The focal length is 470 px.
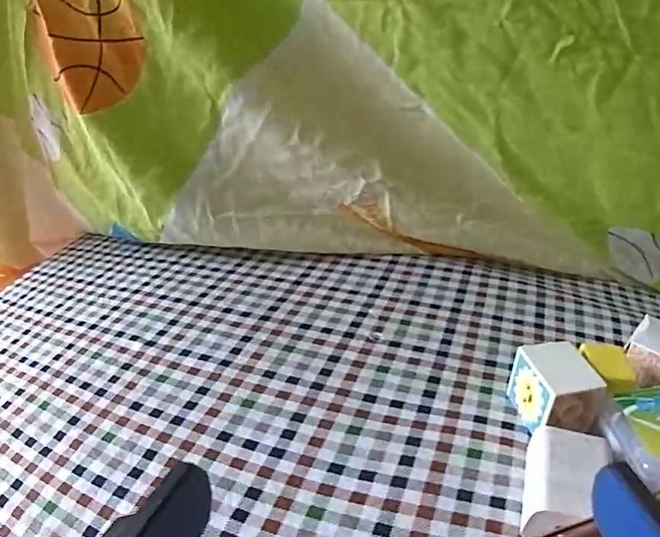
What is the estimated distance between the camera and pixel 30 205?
1.429ft

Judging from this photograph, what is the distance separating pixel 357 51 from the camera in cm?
29.1

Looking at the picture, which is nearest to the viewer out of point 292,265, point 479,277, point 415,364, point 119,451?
point 119,451

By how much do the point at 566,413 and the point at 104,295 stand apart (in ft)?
1.046

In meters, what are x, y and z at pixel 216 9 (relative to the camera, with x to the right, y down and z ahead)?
(-0.086, -0.186, 0.288)

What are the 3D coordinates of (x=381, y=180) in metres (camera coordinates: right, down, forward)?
(0.035, -0.063, 0.324)

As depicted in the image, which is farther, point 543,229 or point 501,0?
point 543,229

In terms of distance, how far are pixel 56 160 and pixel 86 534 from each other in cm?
34.5

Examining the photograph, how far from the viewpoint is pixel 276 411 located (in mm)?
218

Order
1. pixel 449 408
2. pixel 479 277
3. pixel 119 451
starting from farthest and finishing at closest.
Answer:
pixel 479 277 → pixel 449 408 → pixel 119 451

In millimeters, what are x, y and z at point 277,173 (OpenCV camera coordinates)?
(-39, -70, 335)

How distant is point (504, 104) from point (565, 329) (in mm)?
152

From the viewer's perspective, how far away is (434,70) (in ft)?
0.902

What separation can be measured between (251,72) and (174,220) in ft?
0.416

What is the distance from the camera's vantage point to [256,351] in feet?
0.860

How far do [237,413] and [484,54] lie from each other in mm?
249

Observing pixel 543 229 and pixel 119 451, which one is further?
pixel 543 229

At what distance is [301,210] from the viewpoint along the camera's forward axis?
0.347m

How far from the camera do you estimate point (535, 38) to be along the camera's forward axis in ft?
0.775

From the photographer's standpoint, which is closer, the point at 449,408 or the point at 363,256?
the point at 449,408

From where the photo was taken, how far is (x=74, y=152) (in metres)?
0.355

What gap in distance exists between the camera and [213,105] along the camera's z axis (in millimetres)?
320

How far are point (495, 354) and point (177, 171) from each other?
263 millimetres
